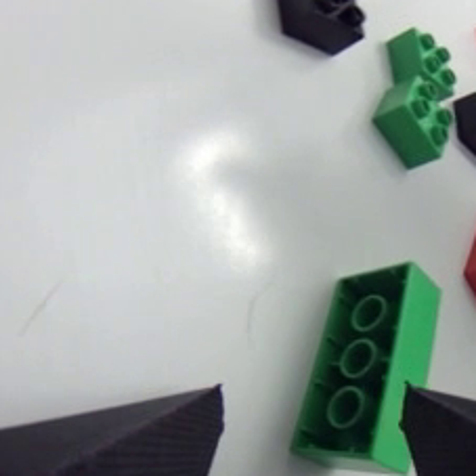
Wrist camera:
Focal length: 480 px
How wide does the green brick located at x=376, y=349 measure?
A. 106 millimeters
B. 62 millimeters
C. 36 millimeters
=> C. 36 millimeters
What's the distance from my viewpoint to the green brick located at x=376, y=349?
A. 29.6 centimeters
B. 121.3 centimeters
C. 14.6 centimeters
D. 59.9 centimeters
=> C. 14.6 centimeters
